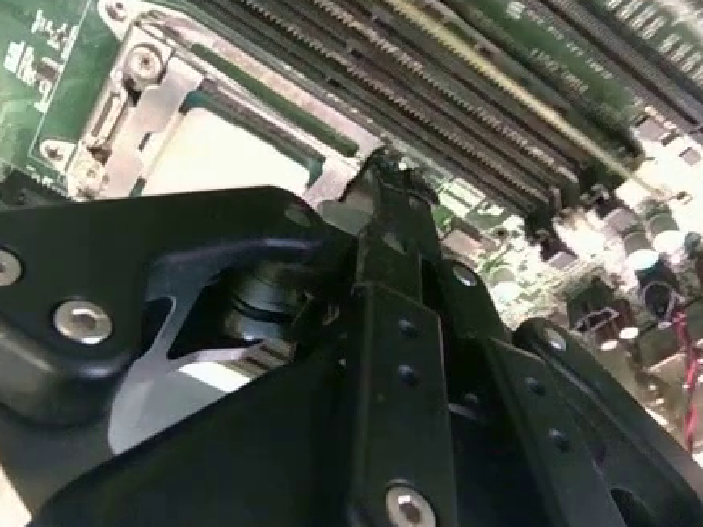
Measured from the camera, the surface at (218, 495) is 0.06 m away.
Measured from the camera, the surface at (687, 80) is 0.15 m away.
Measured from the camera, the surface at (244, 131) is 0.17 m away.
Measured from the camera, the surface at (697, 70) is 0.15 m away.
